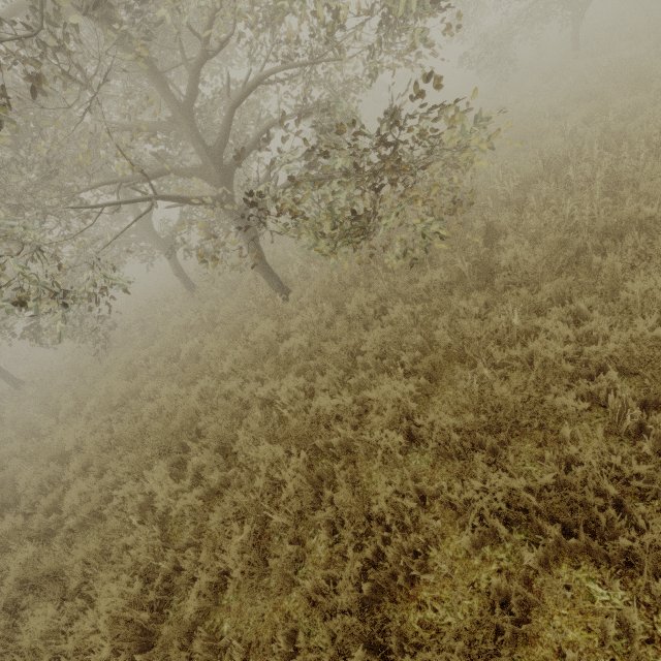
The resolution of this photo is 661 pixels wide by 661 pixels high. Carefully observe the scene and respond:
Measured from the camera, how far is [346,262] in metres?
6.00

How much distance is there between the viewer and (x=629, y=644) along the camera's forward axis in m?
2.12

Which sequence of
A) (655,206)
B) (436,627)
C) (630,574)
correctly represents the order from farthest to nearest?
1. (655,206)
2. (436,627)
3. (630,574)

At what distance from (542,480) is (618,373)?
5.82ft

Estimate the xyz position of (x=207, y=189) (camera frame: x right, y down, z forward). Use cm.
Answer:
(-373, -426, 998)

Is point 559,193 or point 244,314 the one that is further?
point 244,314

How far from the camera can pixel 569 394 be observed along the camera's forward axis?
3283 millimetres

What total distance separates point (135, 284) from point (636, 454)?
28096 millimetres

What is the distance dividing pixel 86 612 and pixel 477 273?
702 centimetres

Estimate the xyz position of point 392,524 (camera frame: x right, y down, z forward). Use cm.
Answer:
(59, 182, 311)

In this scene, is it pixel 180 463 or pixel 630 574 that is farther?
pixel 180 463

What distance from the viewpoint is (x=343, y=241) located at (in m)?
5.55

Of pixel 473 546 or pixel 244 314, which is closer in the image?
pixel 473 546

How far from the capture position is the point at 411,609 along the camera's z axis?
2771 mm

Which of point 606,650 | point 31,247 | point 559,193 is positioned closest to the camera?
point 606,650

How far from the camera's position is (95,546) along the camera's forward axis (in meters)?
4.37

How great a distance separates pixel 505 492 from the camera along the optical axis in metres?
2.69

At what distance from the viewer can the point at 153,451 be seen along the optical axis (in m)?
5.82

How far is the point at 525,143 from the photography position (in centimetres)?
895

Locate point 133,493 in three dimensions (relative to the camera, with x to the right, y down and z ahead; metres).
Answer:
(-3.12, 2.58, 5.25)

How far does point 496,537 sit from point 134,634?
12.7 feet

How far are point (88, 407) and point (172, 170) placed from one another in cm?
669

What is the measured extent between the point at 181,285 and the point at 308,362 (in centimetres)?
1054
